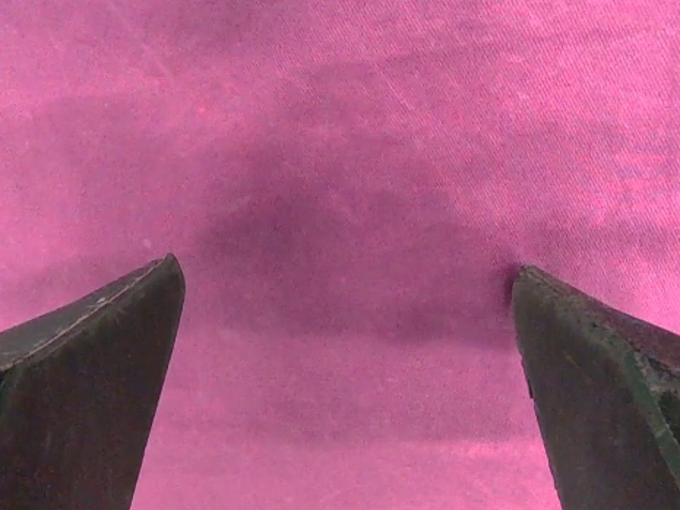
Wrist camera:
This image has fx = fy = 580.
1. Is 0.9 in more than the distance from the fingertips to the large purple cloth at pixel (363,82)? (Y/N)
N
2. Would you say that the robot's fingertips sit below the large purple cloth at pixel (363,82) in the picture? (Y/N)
Y
